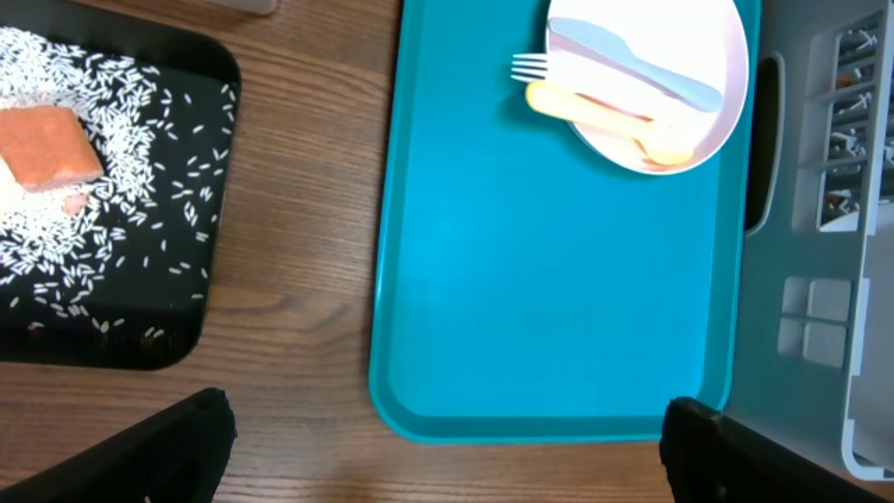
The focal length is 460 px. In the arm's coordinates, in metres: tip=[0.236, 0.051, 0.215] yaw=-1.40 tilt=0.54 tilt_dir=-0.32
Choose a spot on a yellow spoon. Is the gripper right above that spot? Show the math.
Yellow spoon: pixel (665, 141)
Going straight down, the gripper lands at: (358, 304)
Gap right in the image ≈ 0.242 m
Gap up in the image ≈ 0.128 m
Image right, in the arm's axes = (cos(yaw), sin(yaw)) = (cos(-1.40), sin(-1.40)) = (0.170, -0.985)
Image up, in the arm's axes = (-sin(yaw), cos(yaw)) = (0.985, 0.170)
Move = gap right × image right + gap up × image up = 0.242 × (0.170, -0.985) + 0.128 × (0.985, 0.170) = (0.167, -0.217) m
Goal = tip + move = (0.236, 0.051) + (0.167, -0.217) = (0.403, -0.166) m
Length of the move = √(0.167² + (-0.217)²) = 0.274 m
Lined up (within 0.02 m)? 0.274 ≥ 0.02, so no
